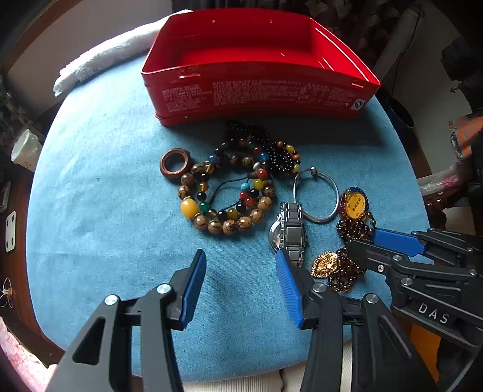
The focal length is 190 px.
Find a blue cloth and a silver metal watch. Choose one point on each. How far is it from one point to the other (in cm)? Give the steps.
Blue cloth: at (108, 228), depth ≈ 13.9 cm
Silver metal watch: at (287, 234), depth ≈ 13.2 cm
Difference in the image plane ≈ 15.7 cm
Depth difference = 13.9 - 13.2 = 0.7 cm
Straight-line distance = √(difference in the image plane² + depth difference²) = √(15.7² + 0.7²) = 15.7 cm
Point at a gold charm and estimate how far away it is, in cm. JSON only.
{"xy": [326, 263], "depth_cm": 13.7}
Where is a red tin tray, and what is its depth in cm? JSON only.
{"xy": [228, 61], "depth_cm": 11.3}
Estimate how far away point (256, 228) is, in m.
0.147
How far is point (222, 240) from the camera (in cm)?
14.3
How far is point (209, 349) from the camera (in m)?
0.114
